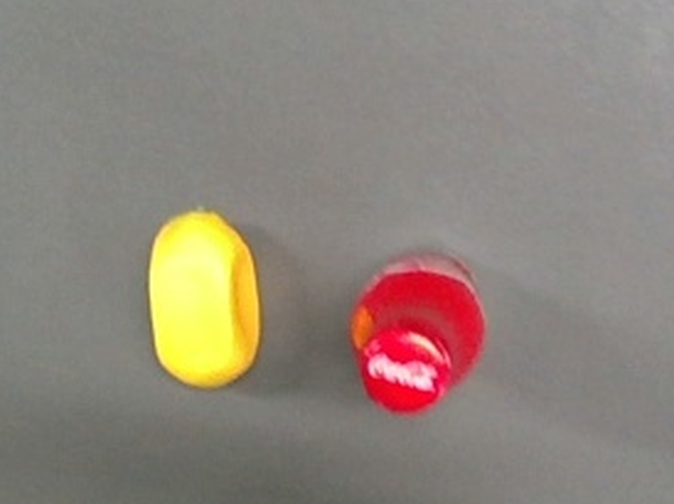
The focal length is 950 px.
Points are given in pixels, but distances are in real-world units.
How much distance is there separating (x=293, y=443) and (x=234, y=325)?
0.08 meters

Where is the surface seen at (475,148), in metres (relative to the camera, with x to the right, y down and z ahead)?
(0.068, -0.050, 0.456)

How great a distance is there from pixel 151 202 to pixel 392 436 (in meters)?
0.17

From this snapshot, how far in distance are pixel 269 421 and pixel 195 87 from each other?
0.17 meters

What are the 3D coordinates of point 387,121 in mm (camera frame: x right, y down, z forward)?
(25, -63, 460)

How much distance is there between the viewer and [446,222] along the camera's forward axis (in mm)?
460

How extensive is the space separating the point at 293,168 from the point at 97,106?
10.0 cm

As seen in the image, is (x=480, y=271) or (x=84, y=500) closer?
(x=480, y=271)

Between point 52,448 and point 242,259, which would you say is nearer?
point 242,259

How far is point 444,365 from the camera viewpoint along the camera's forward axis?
0.928 feet

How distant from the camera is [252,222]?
18.54 inches

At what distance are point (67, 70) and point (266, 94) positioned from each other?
9.8 cm

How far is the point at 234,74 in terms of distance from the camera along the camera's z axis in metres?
0.47

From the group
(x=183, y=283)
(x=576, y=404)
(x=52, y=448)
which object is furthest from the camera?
(x=52, y=448)

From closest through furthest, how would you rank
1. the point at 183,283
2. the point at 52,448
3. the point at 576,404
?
the point at 183,283 < the point at 576,404 < the point at 52,448

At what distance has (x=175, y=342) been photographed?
435mm

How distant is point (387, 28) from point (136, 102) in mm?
127

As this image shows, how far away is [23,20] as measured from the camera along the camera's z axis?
47.7 cm

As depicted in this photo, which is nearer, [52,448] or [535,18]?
[535,18]

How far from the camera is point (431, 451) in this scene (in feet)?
1.54

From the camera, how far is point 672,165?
44.5cm

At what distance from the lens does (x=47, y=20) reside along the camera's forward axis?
0.48 m

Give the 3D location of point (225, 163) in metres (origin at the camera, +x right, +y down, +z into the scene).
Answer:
(-0.053, -0.043, 0.471)
